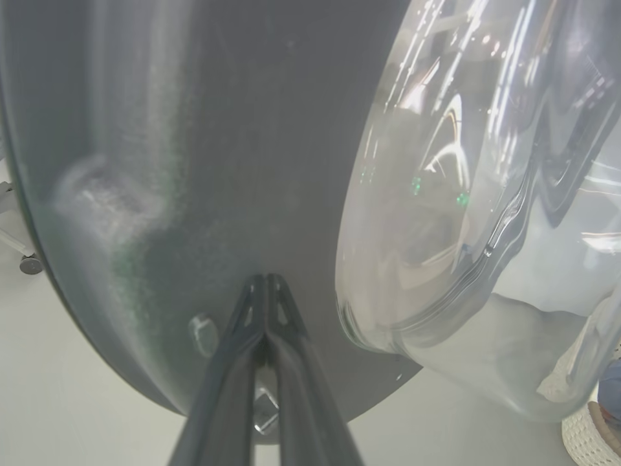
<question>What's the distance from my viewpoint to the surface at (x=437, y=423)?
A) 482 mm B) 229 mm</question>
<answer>A</answer>
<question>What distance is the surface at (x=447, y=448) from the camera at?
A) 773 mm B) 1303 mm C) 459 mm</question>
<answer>C</answer>
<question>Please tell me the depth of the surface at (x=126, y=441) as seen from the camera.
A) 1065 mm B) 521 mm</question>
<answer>B</answer>
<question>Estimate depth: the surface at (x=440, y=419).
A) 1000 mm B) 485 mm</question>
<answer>B</answer>
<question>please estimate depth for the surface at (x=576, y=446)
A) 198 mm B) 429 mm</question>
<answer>B</answer>
